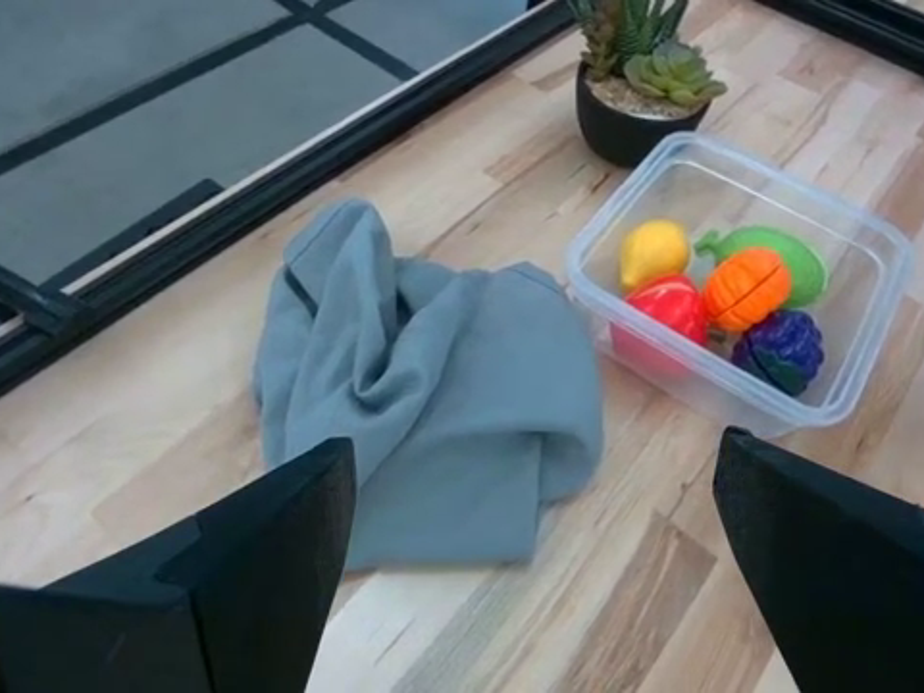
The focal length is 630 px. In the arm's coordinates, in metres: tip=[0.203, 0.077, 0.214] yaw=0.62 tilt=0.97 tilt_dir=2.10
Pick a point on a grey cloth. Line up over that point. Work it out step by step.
Grey cloth: at (426, 359)
Spot straight below the gripper: (438, 670)
Offset right in the image ≈ -0.015 m
Offset up in the image ≈ 0.125 m
Image right, in the arm's axes = (cos(yaw), sin(yaw)) = (cos(0.62), sin(0.62)) = (0.814, 0.581)
Image up, in the arm's axes = (-sin(yaw), cos(yaw)) = (-0.581, 0.814)
Move = offset right × image right + offset up × image up = -0.015 × (0.814, 0.581) + 0.125 × (-0.581, 0.814) = (-0.085, 0.093) m
Goal = tip + move = (0.203, 0.077) + (-0.085, 0.093) = (0.118, 0.170) m
Distance to move = √((-0.085)² + 0.093²) = 0.126 m
Lined up to begin with (within 0.02 m)? 0.126 ≥ 0.02, so no
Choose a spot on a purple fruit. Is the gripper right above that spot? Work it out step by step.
Purple fruit: at (778, 349)
Spot straight below the gripper: (438, 670)
Offset right in the image ≈ 0.184 m
Offset up in the image ≈ 0.158 m
Image right, in the arm's axes = (cos(yaw), sin(yaw)) = (cos(0.62), sin(0.62)) = (0.814, 0.581)
Image up, in the arm's axes = (-sin(yaw), cos(yaw)) = (-0.581, 0.814)
Move = offset right × image right + offset up × image up = 0.184 × (0.814, 0.581) + 0.158 × (-0.581, 0.814) = (0.058, 0.236) m
Goal = tip + move = (0.203, 0.077) + (0.058, 0.236) = (0.261, 0.313) m
Distance to move = √(0.058² + 0.236²) = 0.243 m
Lined up (within 0.02 m)? 0.243 ≥ 0.02, so no
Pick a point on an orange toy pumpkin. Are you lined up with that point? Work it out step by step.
Orange toy pumpkin: at (747, 289)
Spot straight below the gripper: (438, 670)
Offset right in the image ≈ 0.168 m
Offset up in the image ≈ 0.189 m
Image right, in the arm's axes = (cos(yaw), sin(yaw)) = (cos(0.62), sin(0.62)) = (0.814, 0.581)
Image up, in the arm's axes = (-sin(yaw), cos(yaw)) = (-0.581, 0.814)
Move = offset right × image right + offset up × image up = 0.168 × (0.814, 0.581) + 0.189 × (-0.581, 0.814) = (0.027, 0.251) m
Goal = tip + move = (0.203, 0.077) + (0.027, 0.251) = (0.230, 0.328) m
Distance to move = √(0.027² + 0.251²) = 0.252 m
Lined up (within 0.02 m)? 0.252 ≥ 0.02, so no
